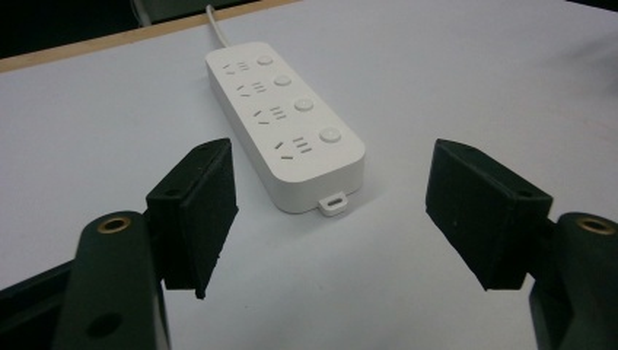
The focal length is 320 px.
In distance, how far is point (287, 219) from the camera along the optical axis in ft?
0.70

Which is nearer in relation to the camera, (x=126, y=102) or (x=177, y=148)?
(x=177, y=148)

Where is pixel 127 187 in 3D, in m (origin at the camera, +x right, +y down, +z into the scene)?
(-0.135, 0.009, 0.234)

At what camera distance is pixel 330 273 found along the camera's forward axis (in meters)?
0.18

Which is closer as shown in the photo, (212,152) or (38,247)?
(212,152)

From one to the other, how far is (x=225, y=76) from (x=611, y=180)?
31.9 centimetres

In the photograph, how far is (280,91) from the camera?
0.875 ft

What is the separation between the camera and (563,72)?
1.133 feet

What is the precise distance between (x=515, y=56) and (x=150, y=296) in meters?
0.45

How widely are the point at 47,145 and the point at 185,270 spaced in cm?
27.9

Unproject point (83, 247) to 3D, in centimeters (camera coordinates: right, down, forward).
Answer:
(-4.7, 1.5, 6.5)

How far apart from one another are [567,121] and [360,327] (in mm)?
271

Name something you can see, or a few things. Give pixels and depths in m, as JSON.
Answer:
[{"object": "strip", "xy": [284, 124], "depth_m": 0.235}]

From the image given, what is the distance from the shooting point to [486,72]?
348 mm

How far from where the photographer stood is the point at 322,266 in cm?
18.8

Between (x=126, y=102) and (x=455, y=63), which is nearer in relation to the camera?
(x=126, y=102)

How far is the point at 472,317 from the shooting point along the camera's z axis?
0.544 feet

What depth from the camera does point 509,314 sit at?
0.17 metres
